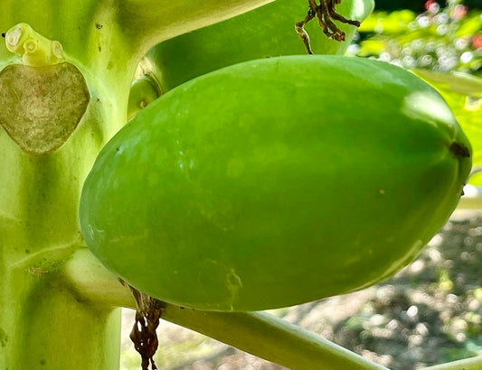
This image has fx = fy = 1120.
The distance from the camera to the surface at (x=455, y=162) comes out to 0.52 metres.
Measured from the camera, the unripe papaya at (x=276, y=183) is 0.50 metres away.
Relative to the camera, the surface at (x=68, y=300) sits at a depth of 0.63 metres.
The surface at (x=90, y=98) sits 0.63 metres from the camera.
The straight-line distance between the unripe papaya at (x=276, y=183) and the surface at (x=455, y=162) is 0.09 metres.
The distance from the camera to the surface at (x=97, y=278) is 0.61 metres.
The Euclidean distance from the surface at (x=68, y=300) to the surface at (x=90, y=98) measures 0.11 metres.
